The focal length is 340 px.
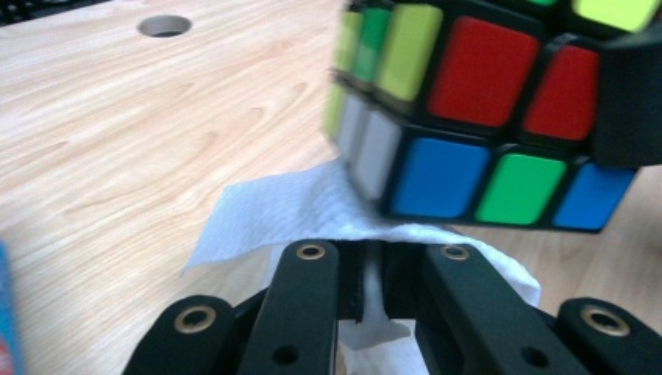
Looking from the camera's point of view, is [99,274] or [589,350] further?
[99,274]

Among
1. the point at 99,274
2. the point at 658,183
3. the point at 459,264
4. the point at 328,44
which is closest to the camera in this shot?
the point at 459,264

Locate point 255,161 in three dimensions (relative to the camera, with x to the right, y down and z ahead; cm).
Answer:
(-5.0, -1.7, 22.3)

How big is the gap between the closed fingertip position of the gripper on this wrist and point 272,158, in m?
0.13

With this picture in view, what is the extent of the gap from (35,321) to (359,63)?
18.0 centimetres

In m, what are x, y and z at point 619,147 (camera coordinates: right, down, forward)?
(0.044, -0.006, 0.052)

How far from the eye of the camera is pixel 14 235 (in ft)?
0.57

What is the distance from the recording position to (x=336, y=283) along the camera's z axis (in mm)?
73

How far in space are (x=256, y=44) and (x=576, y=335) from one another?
0.33 meters

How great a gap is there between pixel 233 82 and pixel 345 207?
0.721 feet

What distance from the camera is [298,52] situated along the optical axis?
322 mm

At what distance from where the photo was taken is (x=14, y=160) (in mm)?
207

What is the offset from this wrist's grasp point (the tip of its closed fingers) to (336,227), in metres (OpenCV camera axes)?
(-0.008, 0.003, -0.019)

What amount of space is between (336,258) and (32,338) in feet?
0.49

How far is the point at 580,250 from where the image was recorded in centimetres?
19.7

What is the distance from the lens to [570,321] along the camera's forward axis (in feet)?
0.22

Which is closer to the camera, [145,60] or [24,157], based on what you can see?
[24,157]

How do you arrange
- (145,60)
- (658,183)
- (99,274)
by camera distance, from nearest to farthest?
(99,274) < (658,183) < (145,60)

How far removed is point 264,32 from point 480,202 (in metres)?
0.34

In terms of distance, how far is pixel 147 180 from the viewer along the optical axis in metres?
0.21

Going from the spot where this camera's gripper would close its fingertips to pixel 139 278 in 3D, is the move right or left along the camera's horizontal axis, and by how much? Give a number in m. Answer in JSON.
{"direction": "left", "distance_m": 0.103}

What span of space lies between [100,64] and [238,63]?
11.2 centimetres

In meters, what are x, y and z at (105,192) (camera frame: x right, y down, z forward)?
(-0.132, 0.003, 0.197)

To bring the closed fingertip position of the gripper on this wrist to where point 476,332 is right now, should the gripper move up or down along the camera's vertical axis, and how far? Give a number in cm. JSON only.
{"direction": "down", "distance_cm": 1.8}

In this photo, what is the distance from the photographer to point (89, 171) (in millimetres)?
207

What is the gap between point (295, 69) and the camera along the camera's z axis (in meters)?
0.30

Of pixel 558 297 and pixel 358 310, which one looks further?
pixel 558 297
